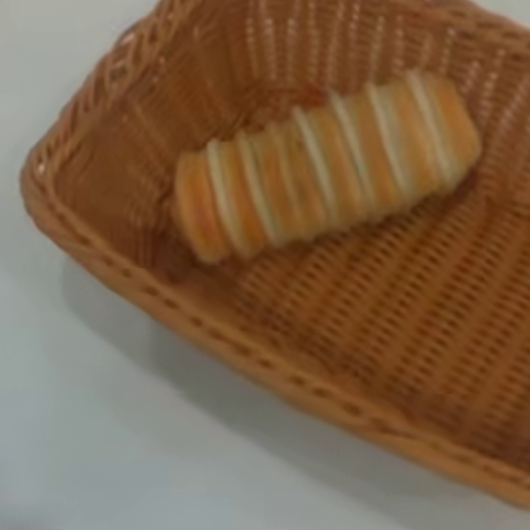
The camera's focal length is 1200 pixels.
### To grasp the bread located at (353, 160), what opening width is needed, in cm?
5.7 cm.

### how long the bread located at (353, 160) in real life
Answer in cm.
14.4 cm.

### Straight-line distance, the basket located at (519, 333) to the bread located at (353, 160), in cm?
11.1 cm.

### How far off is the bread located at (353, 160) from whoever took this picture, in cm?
55.2 cm.

